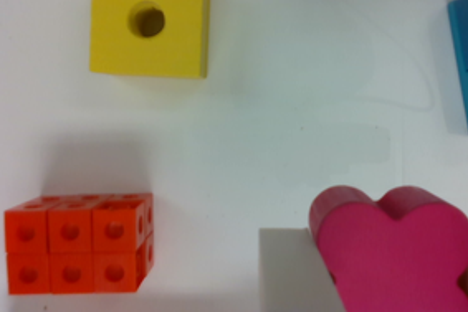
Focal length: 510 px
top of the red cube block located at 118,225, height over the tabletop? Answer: Approx. 3.7 centimetres
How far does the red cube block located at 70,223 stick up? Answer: Approx. 3.7 centimetres
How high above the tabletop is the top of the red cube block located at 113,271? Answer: Approx. 3.7 centimetres
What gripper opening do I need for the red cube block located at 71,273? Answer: Approx. 1.9 centimetres
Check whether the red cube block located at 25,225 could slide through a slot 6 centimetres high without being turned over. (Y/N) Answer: Y
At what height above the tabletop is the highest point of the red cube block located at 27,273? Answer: Approx. 3.7 centimetres
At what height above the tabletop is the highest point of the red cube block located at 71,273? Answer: Approx. 3.6 centimetres
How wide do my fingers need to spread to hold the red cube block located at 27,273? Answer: Approx. 1.7 centimetres
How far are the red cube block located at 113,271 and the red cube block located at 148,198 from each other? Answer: Approx. 3.8 centimetres
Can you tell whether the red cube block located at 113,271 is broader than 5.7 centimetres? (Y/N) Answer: N
